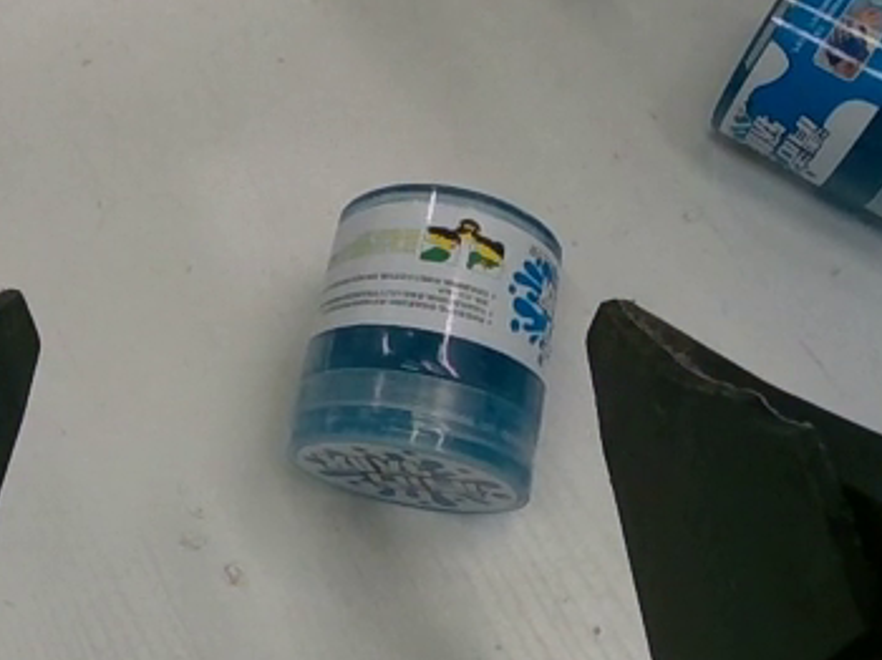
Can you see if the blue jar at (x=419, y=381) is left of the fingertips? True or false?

False

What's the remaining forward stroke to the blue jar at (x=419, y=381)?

Approximately 1.4 inches

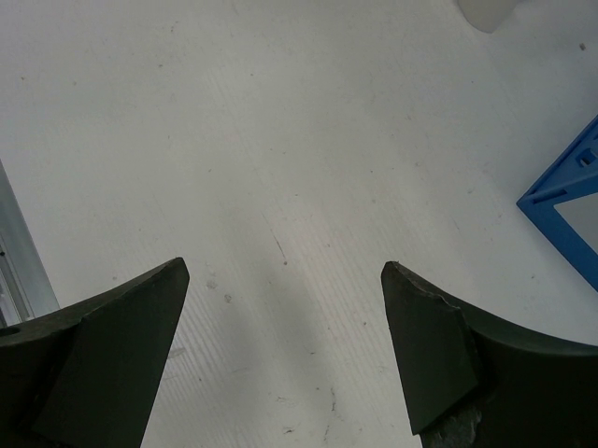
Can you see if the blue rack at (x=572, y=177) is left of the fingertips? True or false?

False

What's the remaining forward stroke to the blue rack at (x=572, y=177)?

Approximately 4.3 inches

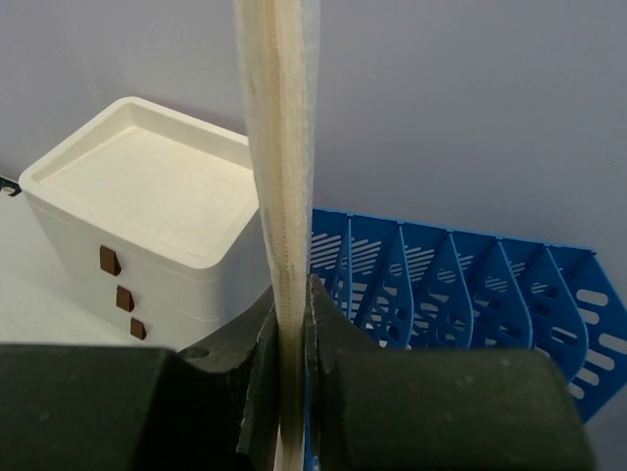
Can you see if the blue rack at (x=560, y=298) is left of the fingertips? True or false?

False

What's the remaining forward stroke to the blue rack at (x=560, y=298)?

Approximately 4.3 inches

